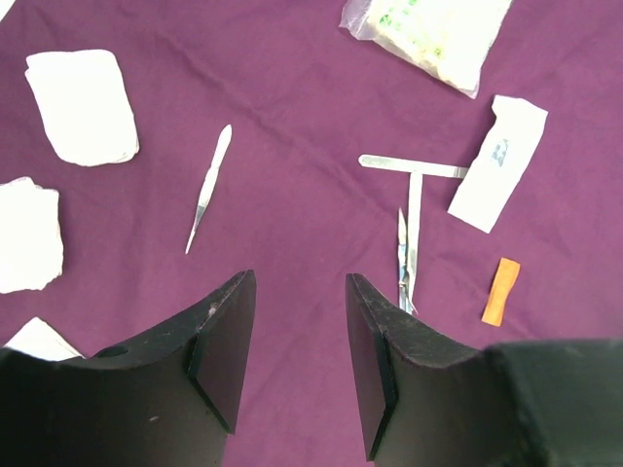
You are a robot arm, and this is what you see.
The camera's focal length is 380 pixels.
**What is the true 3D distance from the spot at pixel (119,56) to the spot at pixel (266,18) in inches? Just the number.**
4.2

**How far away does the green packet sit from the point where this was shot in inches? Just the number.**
10.5

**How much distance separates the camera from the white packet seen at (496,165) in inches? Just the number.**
12.5

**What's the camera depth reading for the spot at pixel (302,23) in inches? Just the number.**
10.9

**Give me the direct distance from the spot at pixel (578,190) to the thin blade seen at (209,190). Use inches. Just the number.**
12.6

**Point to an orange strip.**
(501,290)

